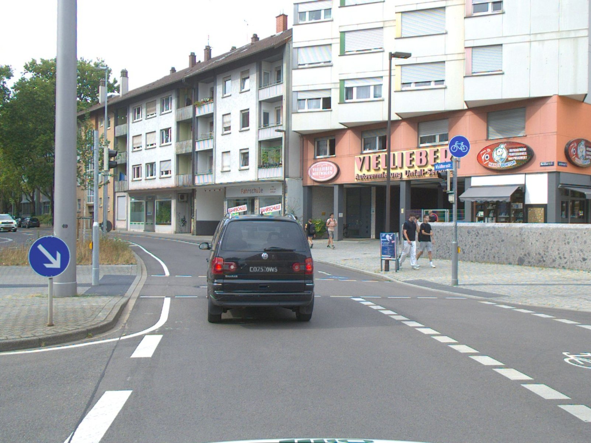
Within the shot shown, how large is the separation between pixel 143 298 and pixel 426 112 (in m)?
22.7

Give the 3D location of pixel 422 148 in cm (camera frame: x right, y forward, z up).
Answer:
(711, 3341, 390)

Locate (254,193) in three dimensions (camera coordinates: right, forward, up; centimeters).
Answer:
(-299, 4361, 193)

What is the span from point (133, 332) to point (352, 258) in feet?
59.0

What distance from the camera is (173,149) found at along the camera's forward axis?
53515 mm

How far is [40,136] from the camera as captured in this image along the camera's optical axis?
7824cm

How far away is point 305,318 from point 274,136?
33.0 meters

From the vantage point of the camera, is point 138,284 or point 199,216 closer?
point 138,284

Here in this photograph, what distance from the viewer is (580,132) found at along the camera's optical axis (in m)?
28.9

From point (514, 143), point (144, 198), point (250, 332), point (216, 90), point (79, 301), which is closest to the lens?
point (250, 332)

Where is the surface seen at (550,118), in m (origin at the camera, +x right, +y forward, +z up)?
(11.84, 27.69, 4.56)

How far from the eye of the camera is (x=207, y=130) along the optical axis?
2005 inches

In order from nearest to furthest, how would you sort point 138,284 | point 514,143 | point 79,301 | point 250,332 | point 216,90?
point 250,332 → point 79,301 → point 138,284 → point 514,143 → point 216,90

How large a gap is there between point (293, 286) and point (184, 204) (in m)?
45.5

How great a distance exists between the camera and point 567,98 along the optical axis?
28088 millimetres

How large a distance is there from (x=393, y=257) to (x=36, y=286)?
438 inches

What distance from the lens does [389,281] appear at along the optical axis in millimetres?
18000

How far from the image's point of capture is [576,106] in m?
28.6

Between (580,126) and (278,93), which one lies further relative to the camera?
(278,93)

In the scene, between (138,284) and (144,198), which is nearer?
(138,284)

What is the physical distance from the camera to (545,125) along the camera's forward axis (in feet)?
91.5

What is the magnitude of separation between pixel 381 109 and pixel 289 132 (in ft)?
26.9

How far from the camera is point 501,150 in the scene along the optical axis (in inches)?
1157
